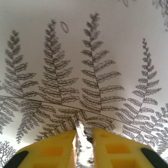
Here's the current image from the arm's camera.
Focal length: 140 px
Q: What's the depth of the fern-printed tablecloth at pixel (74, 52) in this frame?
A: It's 6.9 cm away.
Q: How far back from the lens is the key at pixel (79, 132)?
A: Somewhere near 9.0 cm.
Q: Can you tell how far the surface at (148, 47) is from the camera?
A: Depth: 7.3 cm.
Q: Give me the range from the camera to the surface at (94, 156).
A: It's 8.3 cm away.
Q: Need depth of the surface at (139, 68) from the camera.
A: About 7.7 cm.
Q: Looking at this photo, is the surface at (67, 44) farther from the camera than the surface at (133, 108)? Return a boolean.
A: False
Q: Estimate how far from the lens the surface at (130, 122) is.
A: About 9.3 cm from the camera.
